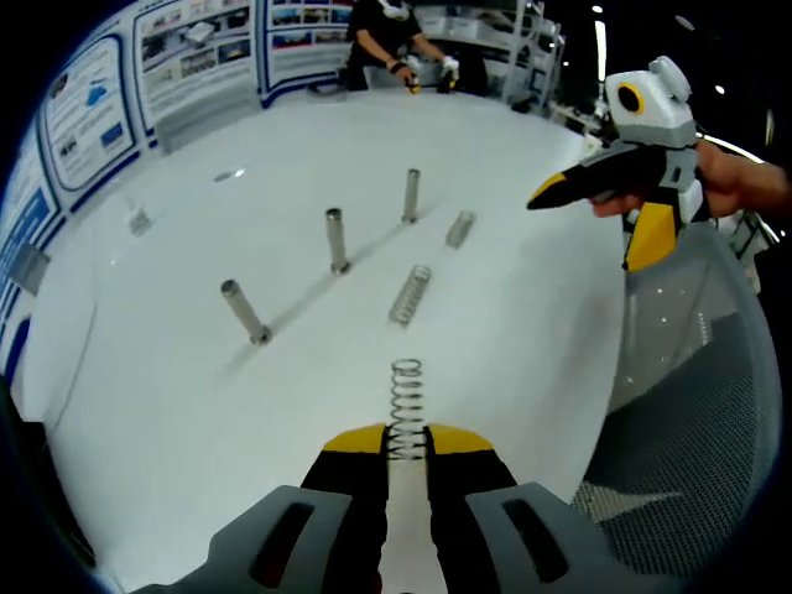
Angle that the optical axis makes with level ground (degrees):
52
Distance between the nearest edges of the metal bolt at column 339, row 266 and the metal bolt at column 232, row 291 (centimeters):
7.1
